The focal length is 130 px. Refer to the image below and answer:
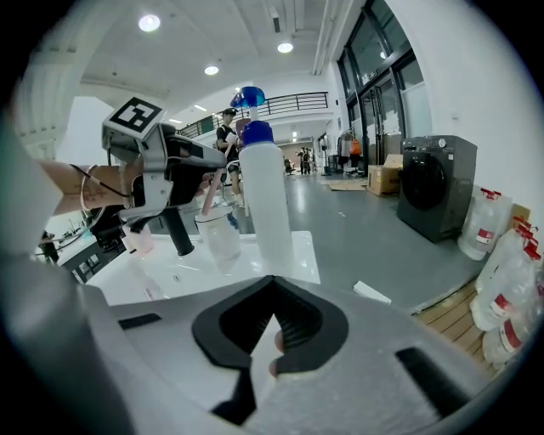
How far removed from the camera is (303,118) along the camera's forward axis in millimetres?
4535

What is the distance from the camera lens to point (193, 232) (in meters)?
1.512

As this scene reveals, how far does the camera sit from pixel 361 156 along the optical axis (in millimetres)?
3257

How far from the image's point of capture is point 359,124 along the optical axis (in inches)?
116.56

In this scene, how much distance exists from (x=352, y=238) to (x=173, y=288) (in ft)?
3.793

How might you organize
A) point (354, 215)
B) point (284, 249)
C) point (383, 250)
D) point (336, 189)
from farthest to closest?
1. point (336, 189)
2. point (354, 215)
3. point (383, 250)
4. point (284, 249)

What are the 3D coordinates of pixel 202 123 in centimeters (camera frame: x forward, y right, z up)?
(521.3, -362.7, 453.8)

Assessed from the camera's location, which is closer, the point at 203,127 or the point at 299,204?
the point at 299,204

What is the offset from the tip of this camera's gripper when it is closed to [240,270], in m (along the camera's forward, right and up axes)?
(0.104, -0.053, -0.050)

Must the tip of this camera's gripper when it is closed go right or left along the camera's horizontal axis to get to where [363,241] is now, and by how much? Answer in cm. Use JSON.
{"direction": "right", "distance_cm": 72.7}

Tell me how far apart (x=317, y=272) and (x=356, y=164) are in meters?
4.850

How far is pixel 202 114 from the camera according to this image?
17.218ft

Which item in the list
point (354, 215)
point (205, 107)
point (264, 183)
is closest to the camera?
point (264, 183)

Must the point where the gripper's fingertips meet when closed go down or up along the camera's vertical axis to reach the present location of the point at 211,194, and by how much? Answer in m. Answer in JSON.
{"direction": "up", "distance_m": 0.085}

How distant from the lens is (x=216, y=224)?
197 millimetres

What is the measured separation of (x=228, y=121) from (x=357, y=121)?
150.53 inches

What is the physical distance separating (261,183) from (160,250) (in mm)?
378

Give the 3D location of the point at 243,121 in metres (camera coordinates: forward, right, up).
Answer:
(1.266, -0.351, 1.045)

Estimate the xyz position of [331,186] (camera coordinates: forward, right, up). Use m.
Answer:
(2.710, 1.286, 0.593)

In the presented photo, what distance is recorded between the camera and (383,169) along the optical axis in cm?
157.0

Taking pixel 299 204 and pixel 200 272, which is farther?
pixel 299 204

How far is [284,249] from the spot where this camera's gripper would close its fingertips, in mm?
64

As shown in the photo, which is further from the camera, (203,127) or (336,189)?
(203,127)

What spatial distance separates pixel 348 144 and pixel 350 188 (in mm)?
2059

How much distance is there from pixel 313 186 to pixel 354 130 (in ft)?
7.743

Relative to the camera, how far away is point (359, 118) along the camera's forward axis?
287.2 cm

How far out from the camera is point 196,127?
5279mm
